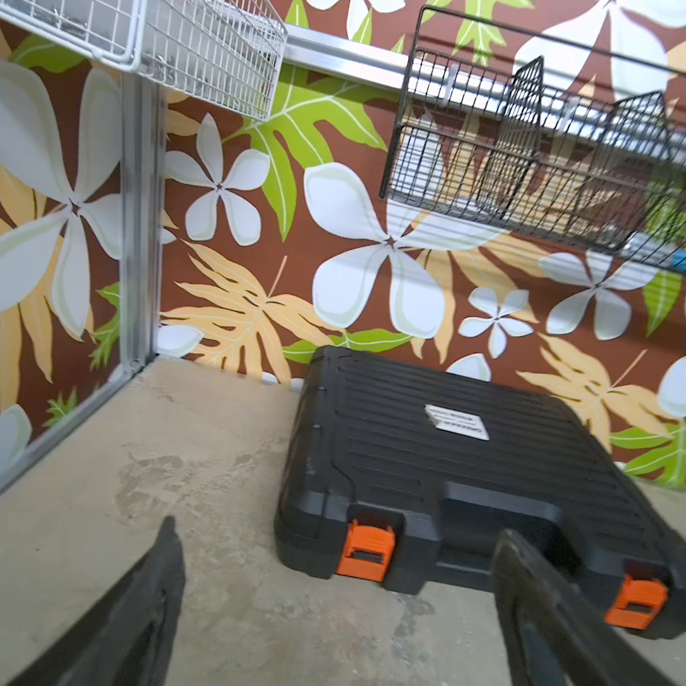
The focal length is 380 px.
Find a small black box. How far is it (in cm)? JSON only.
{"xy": [414, 467], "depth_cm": 34.2}
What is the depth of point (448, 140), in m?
0.446
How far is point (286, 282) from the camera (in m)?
0.533
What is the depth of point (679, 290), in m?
0.492
